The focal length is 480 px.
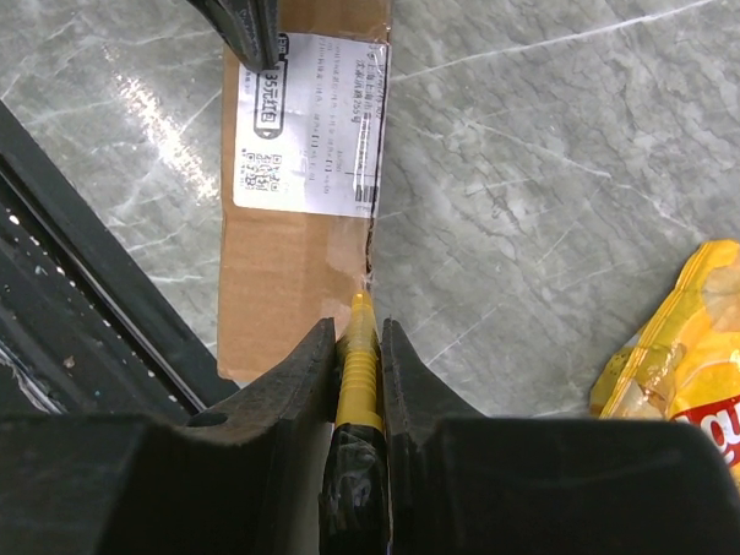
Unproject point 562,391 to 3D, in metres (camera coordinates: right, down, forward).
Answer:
(0.127, 0.075, 0.316)

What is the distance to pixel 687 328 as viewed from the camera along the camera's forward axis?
10.56 inches

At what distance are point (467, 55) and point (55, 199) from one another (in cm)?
25.8

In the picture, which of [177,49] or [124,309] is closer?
[177,49]

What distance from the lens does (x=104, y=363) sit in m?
0.303

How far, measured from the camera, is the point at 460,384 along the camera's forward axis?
313 millimetres

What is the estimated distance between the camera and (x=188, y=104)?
0.278 meters

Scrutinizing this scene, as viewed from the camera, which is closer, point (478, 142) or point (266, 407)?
point (266, 407)

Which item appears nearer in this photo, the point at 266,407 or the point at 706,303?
the point at 266,407

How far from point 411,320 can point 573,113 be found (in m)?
0.159

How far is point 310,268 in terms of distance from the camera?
0.218 m

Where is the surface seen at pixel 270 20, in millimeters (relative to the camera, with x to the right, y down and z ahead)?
(-36, -93, 173)

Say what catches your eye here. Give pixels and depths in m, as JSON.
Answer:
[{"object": "yellow chip bag", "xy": [697, 348], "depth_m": 0.276}]

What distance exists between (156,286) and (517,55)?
0.256 meters

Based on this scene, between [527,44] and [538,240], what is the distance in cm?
11.5

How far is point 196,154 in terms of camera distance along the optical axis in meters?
0.283

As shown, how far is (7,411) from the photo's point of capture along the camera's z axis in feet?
0.993

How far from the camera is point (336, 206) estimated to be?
214mm
